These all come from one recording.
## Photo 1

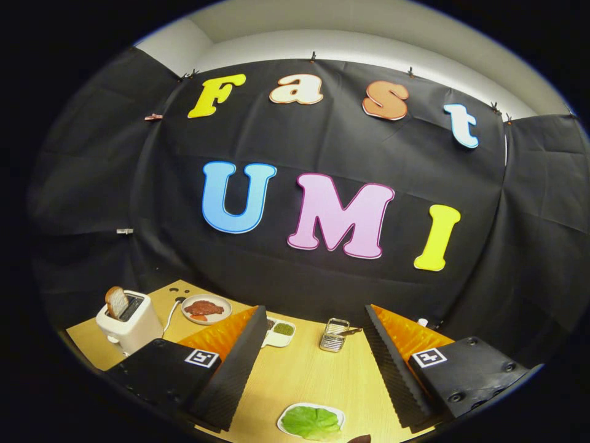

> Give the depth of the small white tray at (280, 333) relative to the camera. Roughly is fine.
~571 millimeters.
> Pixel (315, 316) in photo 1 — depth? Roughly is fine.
~736 millimeters.
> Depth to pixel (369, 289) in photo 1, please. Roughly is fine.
~690 millimeters.
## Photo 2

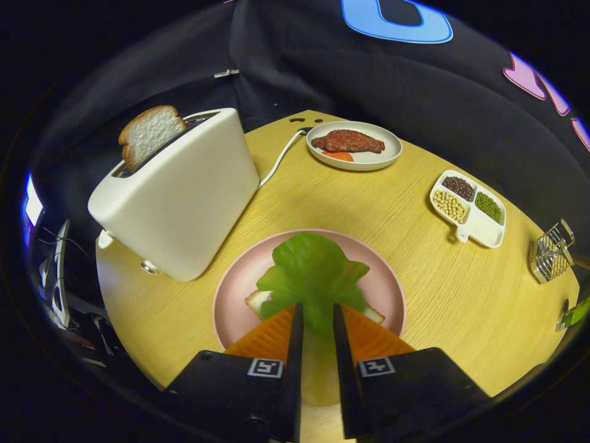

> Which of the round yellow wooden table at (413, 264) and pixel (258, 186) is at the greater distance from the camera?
Pixel (258, 186).
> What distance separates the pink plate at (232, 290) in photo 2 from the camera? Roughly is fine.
~201 millimeters.
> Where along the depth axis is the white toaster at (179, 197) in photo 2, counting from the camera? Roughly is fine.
~180 millimeters.
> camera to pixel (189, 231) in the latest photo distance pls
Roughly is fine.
~204 millimeters.
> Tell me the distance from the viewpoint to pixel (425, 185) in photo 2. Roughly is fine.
~305 millimeters.
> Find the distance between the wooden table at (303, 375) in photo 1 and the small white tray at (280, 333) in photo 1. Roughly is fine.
~199 millimeters.
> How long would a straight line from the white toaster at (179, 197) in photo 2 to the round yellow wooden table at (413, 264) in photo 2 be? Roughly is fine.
~287 millimeters.
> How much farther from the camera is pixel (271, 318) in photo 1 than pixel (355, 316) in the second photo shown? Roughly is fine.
541 millimeters.
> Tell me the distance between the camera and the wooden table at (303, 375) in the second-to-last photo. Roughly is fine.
~391 millimeters.
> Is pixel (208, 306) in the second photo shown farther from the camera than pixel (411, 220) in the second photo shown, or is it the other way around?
Pixel (411, 220) in the second photo shown.
